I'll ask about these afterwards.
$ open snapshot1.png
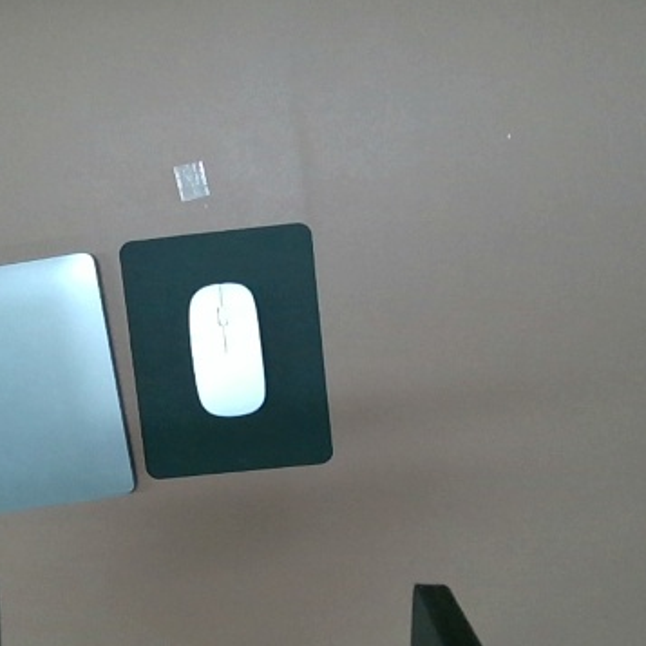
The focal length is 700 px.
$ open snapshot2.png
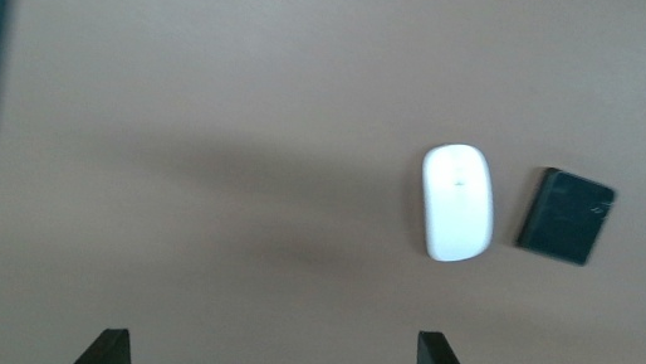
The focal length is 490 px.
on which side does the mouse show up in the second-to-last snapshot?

left

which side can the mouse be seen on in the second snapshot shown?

right

